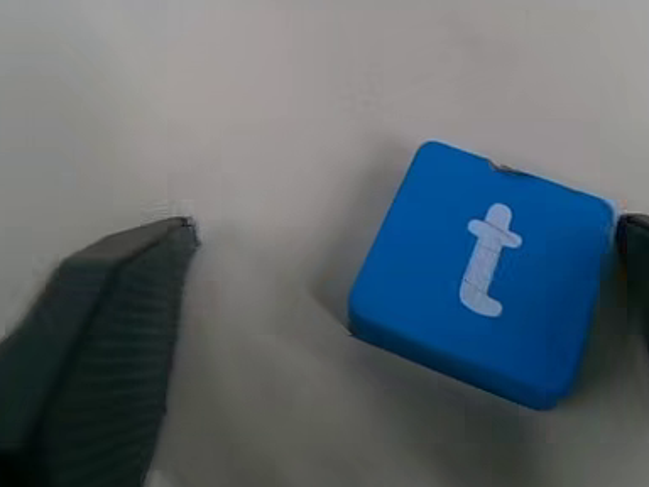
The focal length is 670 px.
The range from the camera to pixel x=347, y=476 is 0.09 m.
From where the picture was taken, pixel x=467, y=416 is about 0.09 m away.
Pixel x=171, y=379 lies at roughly 0.10 m from the camera.
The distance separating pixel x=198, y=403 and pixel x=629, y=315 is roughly 0.07 m.
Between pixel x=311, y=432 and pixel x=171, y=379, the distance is 0.02 m.
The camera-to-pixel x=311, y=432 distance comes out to 0.09 m.
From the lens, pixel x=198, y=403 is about 0.09 m away.
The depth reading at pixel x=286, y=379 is 0.10 m.
